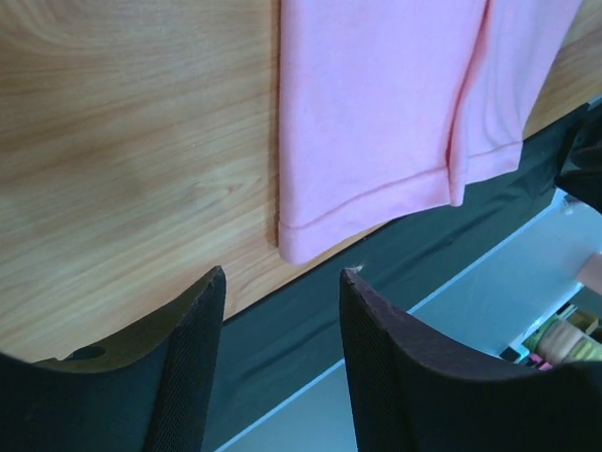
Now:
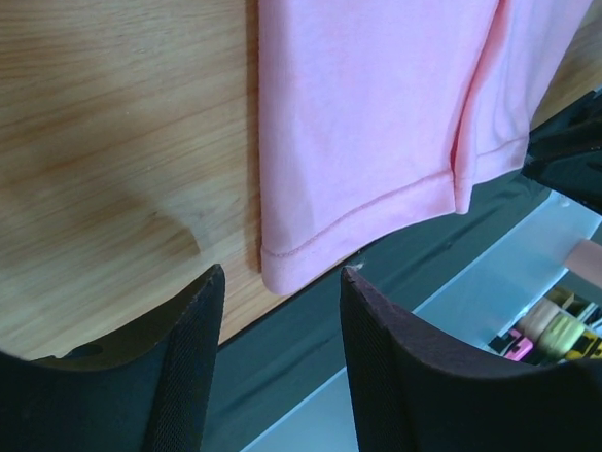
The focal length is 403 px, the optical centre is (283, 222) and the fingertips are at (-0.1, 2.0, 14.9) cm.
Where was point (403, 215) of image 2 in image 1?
[403, 204]
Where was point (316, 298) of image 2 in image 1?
[326, 277]
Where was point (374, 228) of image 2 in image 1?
[377, 213]
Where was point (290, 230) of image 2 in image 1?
[303, 206]
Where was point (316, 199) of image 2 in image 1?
[324, 183]
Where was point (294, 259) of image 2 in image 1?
[307, 233]
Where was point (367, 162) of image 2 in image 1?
[370, 154]
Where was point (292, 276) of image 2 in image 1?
[305, 247]
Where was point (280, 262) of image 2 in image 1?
[294, 233]
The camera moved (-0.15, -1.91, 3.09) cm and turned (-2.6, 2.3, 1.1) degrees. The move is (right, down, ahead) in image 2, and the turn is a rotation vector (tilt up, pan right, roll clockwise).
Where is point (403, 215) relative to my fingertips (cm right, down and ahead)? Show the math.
Match in image 1: (403, 204)
Lens distortion: small
Without the rotation = (403, 204) rotated by (2.6, -2.3, -1.1) degrees = (385, 184)
Parallax in y = 184 - 215 = -31 px
Pixels from centre = 184 - 222 = -38 px
Depth = (focal length * move down - pixels from centre * move ahead) / parallax = (403 * (-1.91) - (-38) * 3.09) / (-31) = (-769.73 - (-117.42)) / (-31) = -652.31 / (-31) = 21.0 cm
Right of the camera = (x - centre x) * depth / focal length = (403 - 283) * 21.0 / 403 = 6.3 cm
Down from the camera = (y - centre y) * depth / focal length = (215 - 222) * 21.0 / 403 = -0.4 cm
Offset = (right, down, depth) - fingertips = (6.3, -0.4, 21.0) - (-0.1, 2.0, 14.9) = (6.4, -2.4, 6.1) cm
Between the fingers? no
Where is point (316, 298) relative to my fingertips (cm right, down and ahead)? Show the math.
Match in image 1: (326, 277)
Lens distortion: small
Without the rotation = (326, 277) rotated by (2.6, -2.3, -1.1) degrees = (310, 258)
Parallax in y = 258 - 298 = -40 px
Pixels from centre = 258 - 222 = 36 px
Depth = (focal length * move down - pixels from centre * move ahead) / parallax = (403 * (-1.91) - 36 * 3.09) / (-40) = (-769.73 - 111.24) / (-40) = -880.97 / (-40) = 22.0 cm
Right of the camera = (x - centre x) * depth / focal length = (316 - 283) * 22.0 / 403 = 1.8 cm
Down from the camera = (y - centre y) * depth / focal length = (298 - 222) * 22.0 / 403 = 4.1 cm
Offset = (right, down, depth) - fingertips = (1.8, 4.1, 22.0) - (-0.1, 2.0, 14.9) = (1.9, 2.1, 7.1) cm
Between the fingers? no
